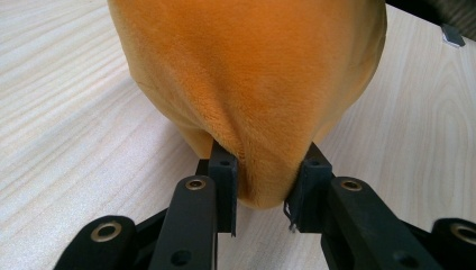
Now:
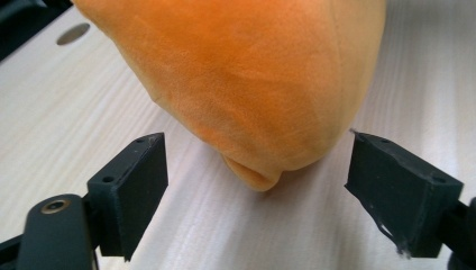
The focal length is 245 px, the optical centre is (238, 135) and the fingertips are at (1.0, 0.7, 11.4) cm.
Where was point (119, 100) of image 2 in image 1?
[69, 44]
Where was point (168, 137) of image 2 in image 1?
[117, 110]
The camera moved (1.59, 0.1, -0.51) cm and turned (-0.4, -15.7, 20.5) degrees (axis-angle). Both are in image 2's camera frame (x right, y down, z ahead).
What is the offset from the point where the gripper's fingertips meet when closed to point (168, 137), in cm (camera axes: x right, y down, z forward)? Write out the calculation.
Same point in image 1: (117, 110)
Lens distortion: small
Corrected for the turn = (117, 110) rotated by (0.4, 15.7, -20.5) degrees = (190, 139)
Shift in x = 190 − 168 = 22 px
Pixels from centre = 190 − 238 = -48 px
Depth = (focal length × move right − pixels from centre × move ahead) ÷ shift = (245 × 1.59 − (-48) × (-0.51)) ÷ 22 = (389.55 − 24.48) ÷ 22 = 365.07 ÷ 22 = 16.6 cm
Right of the camera = (x − centre x) × depth ÷ focal length = (168 − 238) × 16.6 ÷ 245 = -4.7 cm
Down from the camera = (y − centre y) × depth ÷ focal length = (137 − 135) × 16.6 ÷ 245 = 0.1 cm
From the fingertips = (right, down, depth) − fingertips = (-4.7, 0.1, 16.6) − (1.0, 0.7, 11.4) = (-5.7, -0.6, 5.2) cm
If I closed now, would that point be between the fingertips? no
